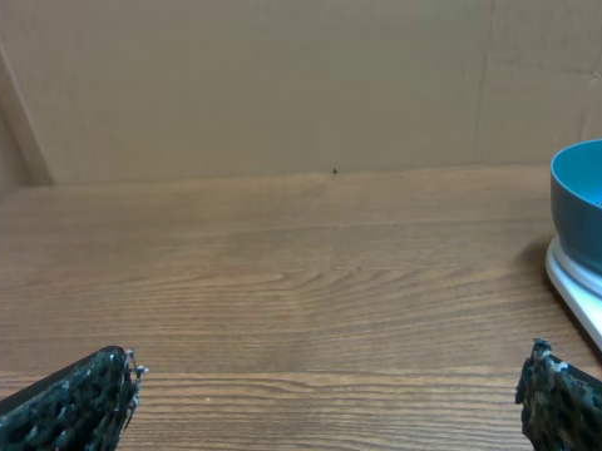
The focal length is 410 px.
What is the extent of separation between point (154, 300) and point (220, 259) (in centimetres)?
7.8

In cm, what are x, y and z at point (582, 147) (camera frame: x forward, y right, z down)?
(34.8, 25.5, -7.1)

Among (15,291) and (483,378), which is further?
(15,291)

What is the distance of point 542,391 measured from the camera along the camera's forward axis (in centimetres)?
8.5

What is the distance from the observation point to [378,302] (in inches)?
13.87

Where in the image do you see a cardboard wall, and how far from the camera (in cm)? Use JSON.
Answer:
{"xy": [304, 75], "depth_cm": 55.4}

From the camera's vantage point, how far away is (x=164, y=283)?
41.3 cm

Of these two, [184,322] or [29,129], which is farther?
[29,129]

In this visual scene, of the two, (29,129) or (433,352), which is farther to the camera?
(29,129)

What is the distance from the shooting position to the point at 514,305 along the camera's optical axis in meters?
0.329

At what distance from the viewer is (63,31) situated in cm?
56.1

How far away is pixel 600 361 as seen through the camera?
27.1 centimetres

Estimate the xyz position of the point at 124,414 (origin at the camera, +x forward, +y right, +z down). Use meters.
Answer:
(0.097, -0.041, 0.044)

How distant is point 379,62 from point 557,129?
0.271 meters

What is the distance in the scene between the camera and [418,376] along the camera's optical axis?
0.281 metres

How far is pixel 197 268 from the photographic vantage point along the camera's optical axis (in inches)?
16.88

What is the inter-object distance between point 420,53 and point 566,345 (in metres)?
0.396

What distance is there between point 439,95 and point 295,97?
0.199 meters
